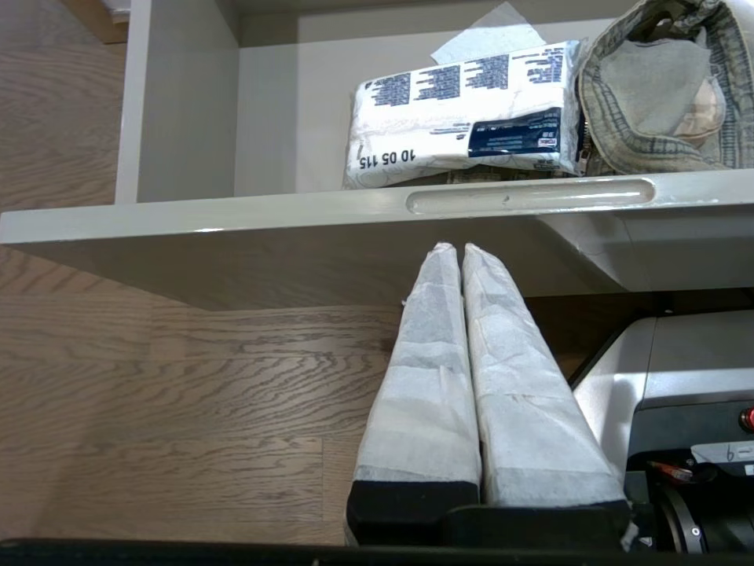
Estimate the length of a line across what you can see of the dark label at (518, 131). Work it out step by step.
Actual size ≈ 6.8 cm
Endpoints: (471, 135), (558, 129)
Size in pixels = sqrt((558 - 471)^2 + (135 - 129)^2) = 87 px
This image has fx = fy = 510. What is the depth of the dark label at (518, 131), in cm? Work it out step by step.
Distance from the camera = focal length * actual size / size in pixels = 510 * 6.8 / 87 = 39.9 cm
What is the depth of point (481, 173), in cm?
42.8
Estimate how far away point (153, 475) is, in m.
0.84
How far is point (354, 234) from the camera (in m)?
0.28
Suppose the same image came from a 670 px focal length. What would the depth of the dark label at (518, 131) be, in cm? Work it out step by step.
Distance from the camera = focal length * actual size / size in pixels = 670 * 6.8 / 87 = 52.4 cm
